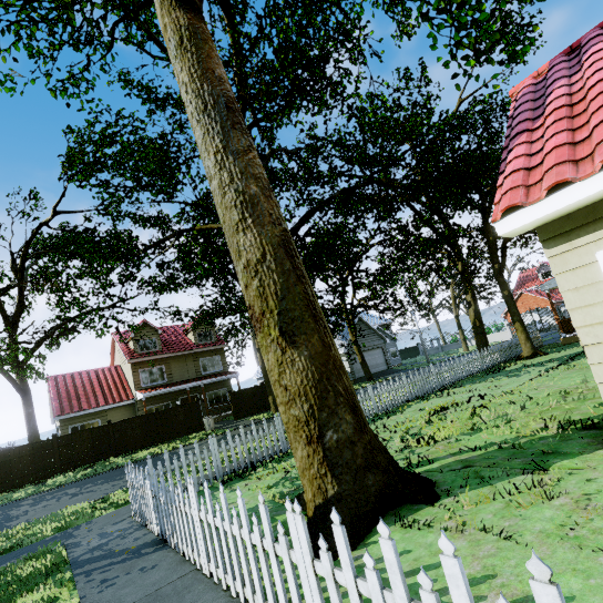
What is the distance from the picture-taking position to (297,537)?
2575 millimetres

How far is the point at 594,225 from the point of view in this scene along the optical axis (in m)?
4.57

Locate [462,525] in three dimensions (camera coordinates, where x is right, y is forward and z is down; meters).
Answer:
(1.64, 3.59, 2.30)

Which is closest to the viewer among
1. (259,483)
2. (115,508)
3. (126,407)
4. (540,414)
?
(540,414)

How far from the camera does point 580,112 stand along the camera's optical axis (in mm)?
5199

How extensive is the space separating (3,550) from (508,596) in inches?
385

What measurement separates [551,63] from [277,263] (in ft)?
22.8

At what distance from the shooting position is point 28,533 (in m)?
8.31

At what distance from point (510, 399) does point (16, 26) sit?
769 inches

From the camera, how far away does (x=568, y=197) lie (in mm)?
4365

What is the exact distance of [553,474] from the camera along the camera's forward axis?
13.7 ft

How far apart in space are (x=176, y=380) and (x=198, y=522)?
26920mm

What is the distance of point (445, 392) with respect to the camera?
43.7 feet

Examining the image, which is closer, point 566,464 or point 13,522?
point 566,464

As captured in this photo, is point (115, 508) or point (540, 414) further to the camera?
point (115, 508)

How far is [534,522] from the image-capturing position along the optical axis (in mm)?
3423

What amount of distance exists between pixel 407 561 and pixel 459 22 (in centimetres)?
1162

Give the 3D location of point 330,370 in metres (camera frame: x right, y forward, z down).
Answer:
(0.40, 4.84, 0.96)

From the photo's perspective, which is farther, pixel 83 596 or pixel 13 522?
pixel 13 522

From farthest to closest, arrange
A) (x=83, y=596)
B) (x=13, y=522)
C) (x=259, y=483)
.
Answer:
(x=13, y=522) > (x=259, y=483) > (x=83, y=596)

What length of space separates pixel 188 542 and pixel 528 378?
11.2 metres

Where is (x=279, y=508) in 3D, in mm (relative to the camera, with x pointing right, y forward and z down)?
(-349, 5499, 3276)

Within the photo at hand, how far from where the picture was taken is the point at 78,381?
1083 inches
